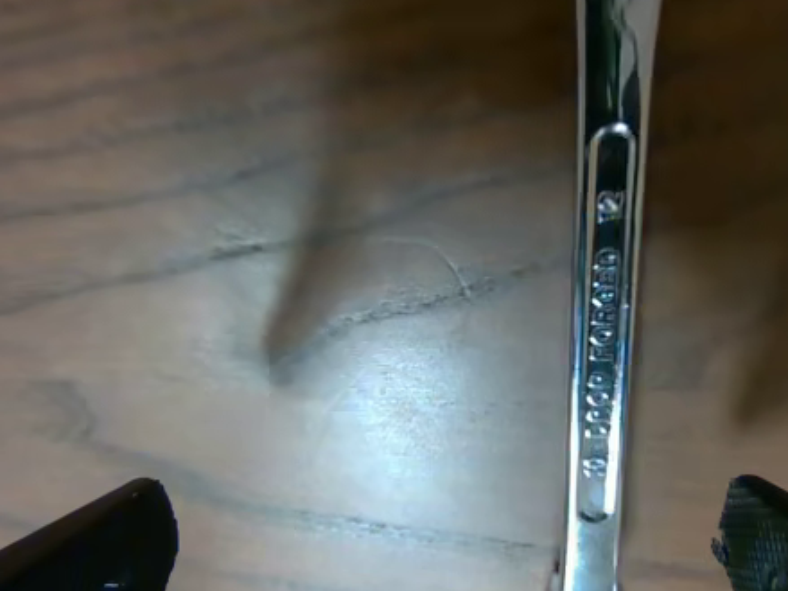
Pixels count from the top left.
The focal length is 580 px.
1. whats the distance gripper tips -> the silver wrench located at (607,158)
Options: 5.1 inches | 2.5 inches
2.5 inches
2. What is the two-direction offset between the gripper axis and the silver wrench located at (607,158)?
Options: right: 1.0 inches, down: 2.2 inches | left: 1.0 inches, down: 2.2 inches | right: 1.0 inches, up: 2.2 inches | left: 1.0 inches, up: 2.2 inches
right: 1.0 inches, up: 2.2 inches
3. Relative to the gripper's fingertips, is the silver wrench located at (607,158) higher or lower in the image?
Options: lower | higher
higher
